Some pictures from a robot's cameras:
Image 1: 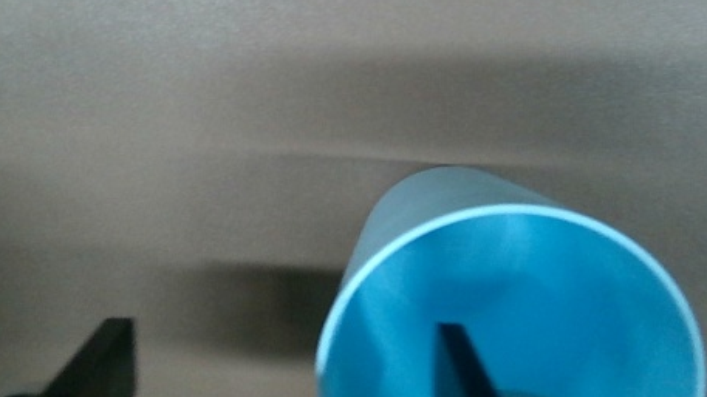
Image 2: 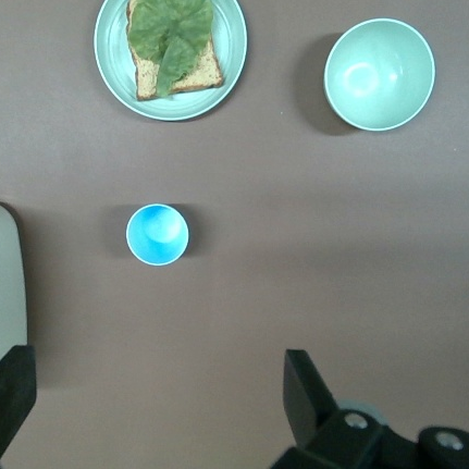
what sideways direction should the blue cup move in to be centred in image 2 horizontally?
right
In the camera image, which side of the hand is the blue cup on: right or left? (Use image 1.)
right
